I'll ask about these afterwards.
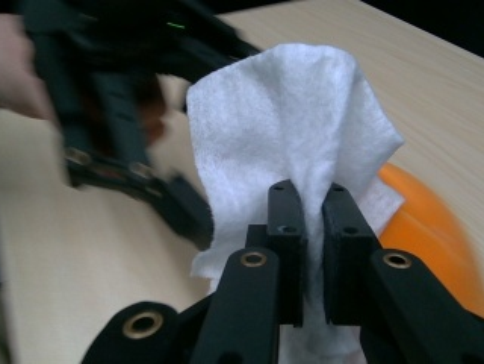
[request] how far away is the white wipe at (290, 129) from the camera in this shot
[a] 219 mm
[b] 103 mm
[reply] [b]
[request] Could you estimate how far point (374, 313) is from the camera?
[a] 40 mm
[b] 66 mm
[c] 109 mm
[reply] [b]
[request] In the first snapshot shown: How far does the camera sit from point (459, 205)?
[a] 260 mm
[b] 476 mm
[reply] [a]
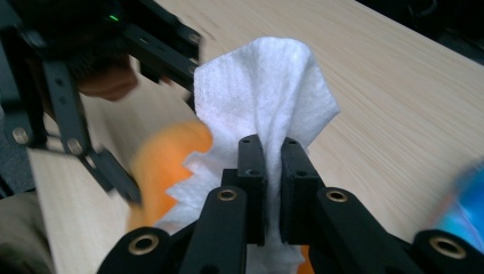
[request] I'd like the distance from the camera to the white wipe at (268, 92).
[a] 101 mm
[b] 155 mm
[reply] [a]
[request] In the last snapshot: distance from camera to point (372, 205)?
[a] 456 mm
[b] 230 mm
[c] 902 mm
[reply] [b]
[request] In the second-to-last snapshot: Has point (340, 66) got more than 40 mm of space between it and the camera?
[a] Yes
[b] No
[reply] [a]
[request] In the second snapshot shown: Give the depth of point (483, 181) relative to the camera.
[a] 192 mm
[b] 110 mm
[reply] [a]
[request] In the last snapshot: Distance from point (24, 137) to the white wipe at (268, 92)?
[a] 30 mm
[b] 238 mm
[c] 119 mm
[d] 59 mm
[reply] [c]
